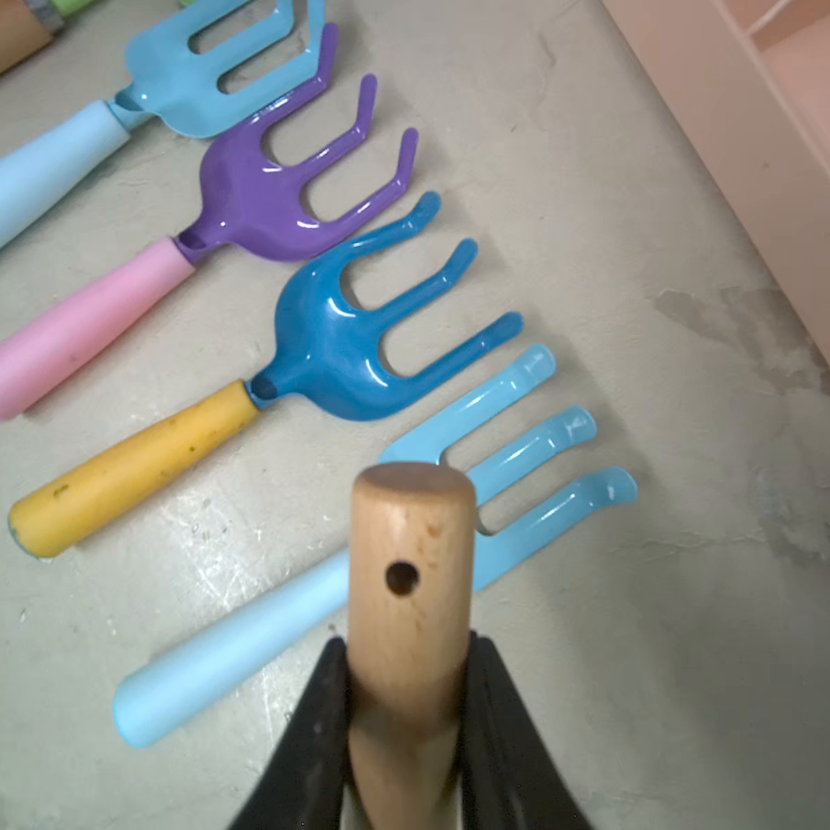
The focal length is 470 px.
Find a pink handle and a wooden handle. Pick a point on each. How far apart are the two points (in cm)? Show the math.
Pink handle: at (21, 370), depth ≈ 19.3 cm
Wooden handle: at (413, 503), depth ≈ 7.0 cm
Gap in the image plane ≈ 16.3 cm
Depth gap = 19.3 - 7.0 = 12.3 cm
Straight-line distance = √(gap in the image plane² + depth gap²) = √(16.3² + 12.3²) = 20.4 cm
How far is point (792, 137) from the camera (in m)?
0.170
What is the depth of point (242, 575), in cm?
20.0
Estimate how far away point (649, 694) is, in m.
0.187
